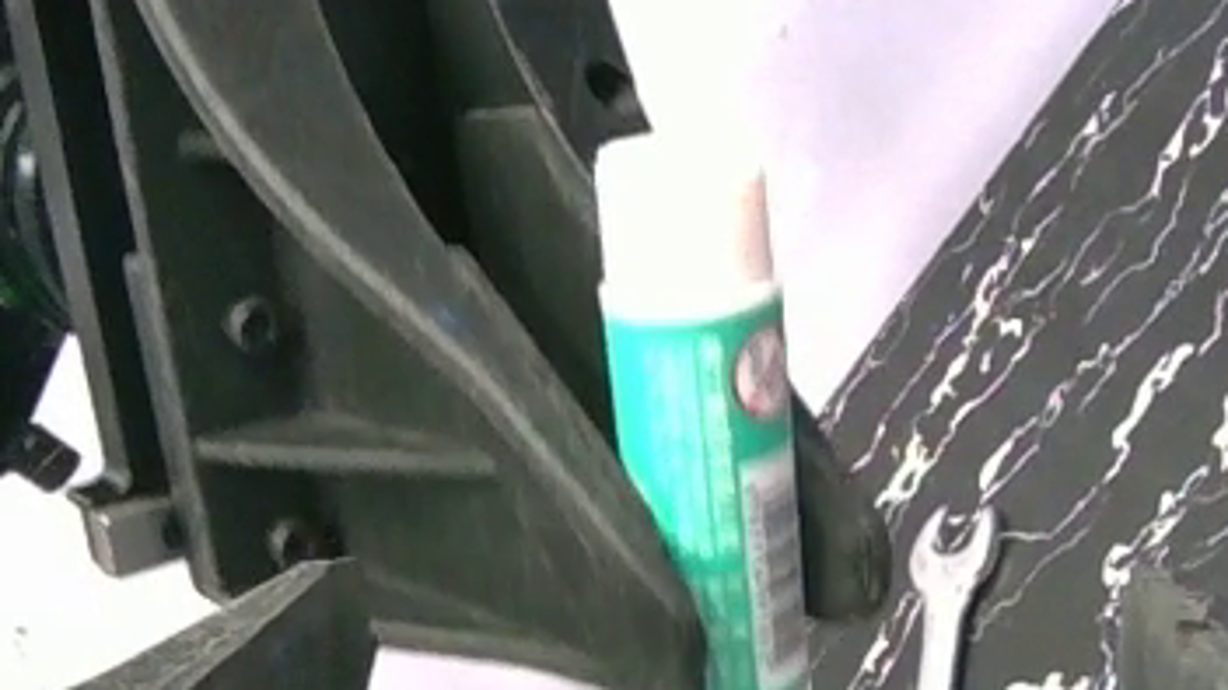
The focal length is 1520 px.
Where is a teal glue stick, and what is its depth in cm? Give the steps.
Pixel: (683, 208)
Edge pixels: (630, 478), (790, 461)
Apparent size = √((790 - 630)² + (478 - 461)²) = 161 px
Actual size ≈ 1.7 cm
Distance from the camera = focal length · actual size / apparent size = 1520 · 1.7 / 161 = 16.0 cm
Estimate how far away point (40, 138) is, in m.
0.201
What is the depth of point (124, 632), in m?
0.747
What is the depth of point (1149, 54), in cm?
76.2
